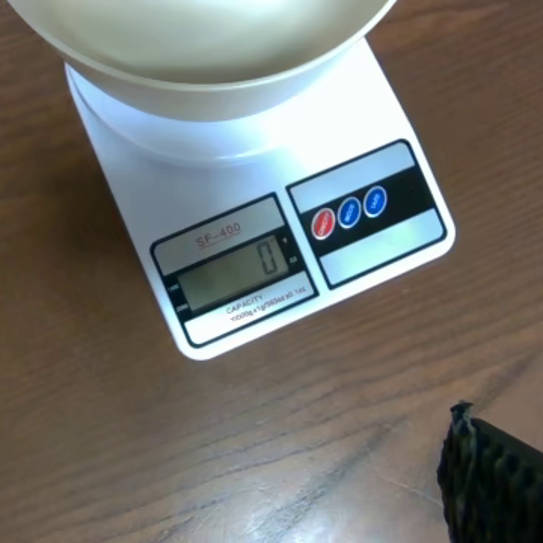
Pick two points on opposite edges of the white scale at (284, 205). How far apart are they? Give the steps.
Physical size ≈ 14.9 cm
Edge pixels: (124, 219), (399, 105)
Size in the image = √((399 - 124)² + (219 - 105)²) = 298 px
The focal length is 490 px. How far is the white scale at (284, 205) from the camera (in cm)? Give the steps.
Depth = focal length × physical size / size in the image = 490 × 14.9 / 298 = 24.5 cm
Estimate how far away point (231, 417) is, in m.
0.24
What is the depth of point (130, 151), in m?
0.24
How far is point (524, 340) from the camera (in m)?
0.25
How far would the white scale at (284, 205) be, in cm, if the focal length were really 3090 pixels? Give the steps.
Depth = focal length × physical size / size in the image = 3090 × 14.9 / 298 = 154.5 cm
